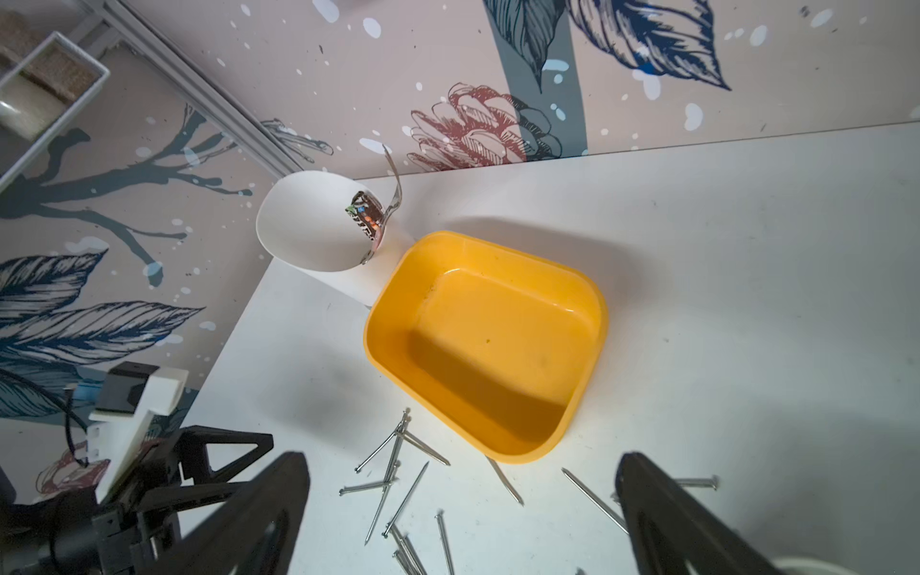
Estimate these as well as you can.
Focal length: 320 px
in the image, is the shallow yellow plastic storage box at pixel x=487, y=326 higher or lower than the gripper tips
Higher
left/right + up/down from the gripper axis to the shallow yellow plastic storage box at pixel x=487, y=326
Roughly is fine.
Right: 28 mm, then down: 118 mm
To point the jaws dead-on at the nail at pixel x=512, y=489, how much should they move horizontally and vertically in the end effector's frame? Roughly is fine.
Right: 46 mm, then down: 196 mm
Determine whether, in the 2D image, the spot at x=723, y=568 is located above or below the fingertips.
Below
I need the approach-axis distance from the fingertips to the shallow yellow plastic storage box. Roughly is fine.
249 mm
